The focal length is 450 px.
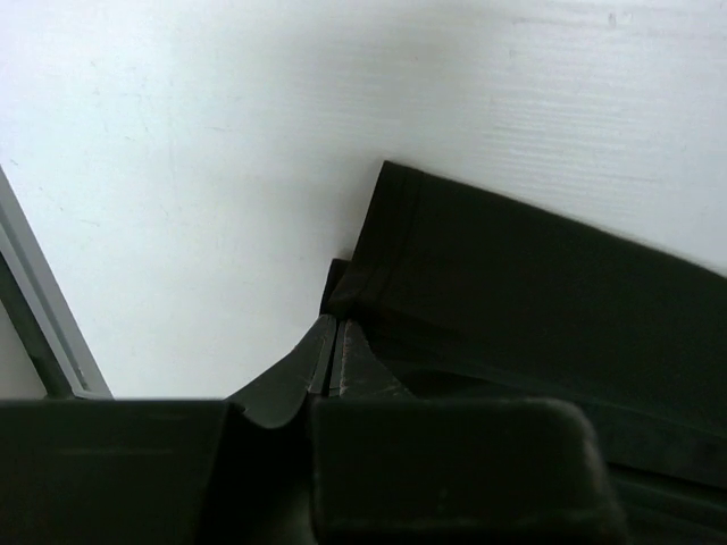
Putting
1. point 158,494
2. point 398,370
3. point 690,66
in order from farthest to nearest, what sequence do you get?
point 398,370 → point 690,66 → point 158,494

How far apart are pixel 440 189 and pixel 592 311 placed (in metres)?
0.086

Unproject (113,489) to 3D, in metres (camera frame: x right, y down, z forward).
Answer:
(-0.017, 0.015, 0.030)

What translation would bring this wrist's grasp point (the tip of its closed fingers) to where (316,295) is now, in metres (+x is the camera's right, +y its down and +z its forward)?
(-0.015, -0.007, 0.086)

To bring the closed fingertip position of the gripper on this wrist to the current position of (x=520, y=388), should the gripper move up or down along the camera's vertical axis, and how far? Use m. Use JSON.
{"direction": "down", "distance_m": 0.038}

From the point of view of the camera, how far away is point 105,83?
188 millimetres

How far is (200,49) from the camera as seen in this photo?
171mm

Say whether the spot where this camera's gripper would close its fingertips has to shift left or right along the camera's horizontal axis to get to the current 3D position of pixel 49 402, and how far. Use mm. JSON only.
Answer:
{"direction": "left", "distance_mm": 19}

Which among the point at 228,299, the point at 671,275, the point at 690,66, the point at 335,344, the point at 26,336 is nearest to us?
the point at 335,344

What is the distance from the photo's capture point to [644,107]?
152mm

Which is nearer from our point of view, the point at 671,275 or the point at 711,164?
the point at 711,164

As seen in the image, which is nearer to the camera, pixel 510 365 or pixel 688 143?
pixel 688 143

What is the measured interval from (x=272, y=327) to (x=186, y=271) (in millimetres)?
56

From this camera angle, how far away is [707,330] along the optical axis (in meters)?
0.191

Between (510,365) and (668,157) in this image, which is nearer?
(668,157)

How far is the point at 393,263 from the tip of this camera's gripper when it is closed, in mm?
57

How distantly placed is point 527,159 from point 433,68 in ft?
0.164

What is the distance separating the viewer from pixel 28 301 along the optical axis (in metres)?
0.323

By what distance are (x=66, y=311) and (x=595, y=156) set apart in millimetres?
317

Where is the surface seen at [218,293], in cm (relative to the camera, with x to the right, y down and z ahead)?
(-7.6, 0.9, 24.9)

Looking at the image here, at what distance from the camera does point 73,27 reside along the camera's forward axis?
17.6cm

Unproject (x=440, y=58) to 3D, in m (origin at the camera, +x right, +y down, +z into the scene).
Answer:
(0.030, -0.077, 0.156)

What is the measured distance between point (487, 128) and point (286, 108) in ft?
0.260

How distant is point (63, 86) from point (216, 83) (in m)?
0.073

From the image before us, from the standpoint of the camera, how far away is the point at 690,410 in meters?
0.209

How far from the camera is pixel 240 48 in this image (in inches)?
6.62

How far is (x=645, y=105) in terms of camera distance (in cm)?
15.1
